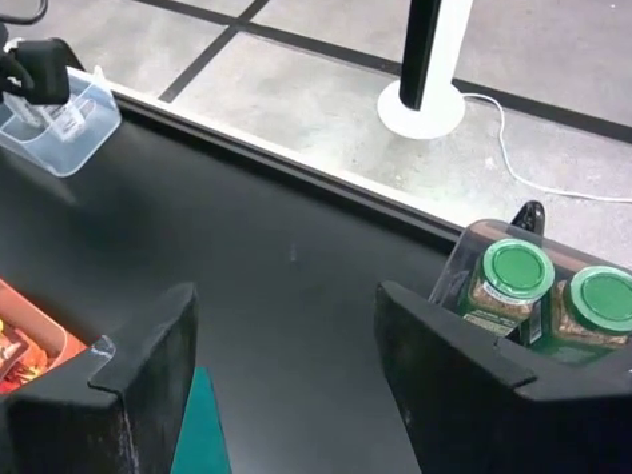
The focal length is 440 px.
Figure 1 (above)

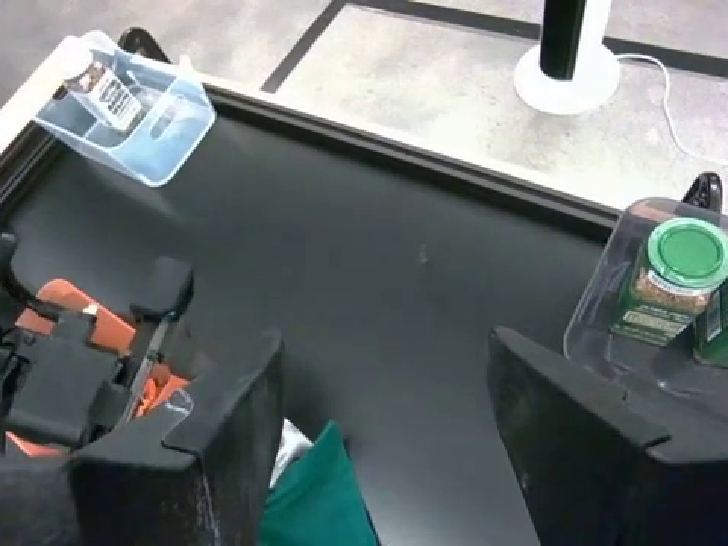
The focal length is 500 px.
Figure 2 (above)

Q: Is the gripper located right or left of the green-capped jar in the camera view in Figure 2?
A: left
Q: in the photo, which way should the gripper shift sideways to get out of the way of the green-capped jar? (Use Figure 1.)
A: left
